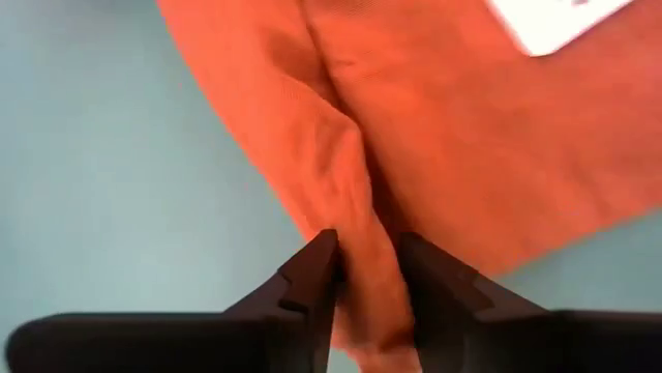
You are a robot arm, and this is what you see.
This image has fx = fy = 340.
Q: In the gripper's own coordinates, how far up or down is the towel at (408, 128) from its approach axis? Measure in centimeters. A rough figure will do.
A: The up/down offset of the towel at (408, 128) from the tool axis, in the gripper's frame, is 3 centimeters up.
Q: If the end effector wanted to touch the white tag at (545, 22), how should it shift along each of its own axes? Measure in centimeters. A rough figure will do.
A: You'd move 6 centimeters right, 7 centimeters up and 2 centimeters forward.
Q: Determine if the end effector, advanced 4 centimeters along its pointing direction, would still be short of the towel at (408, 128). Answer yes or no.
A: no
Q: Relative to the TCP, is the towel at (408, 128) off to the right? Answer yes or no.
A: yes
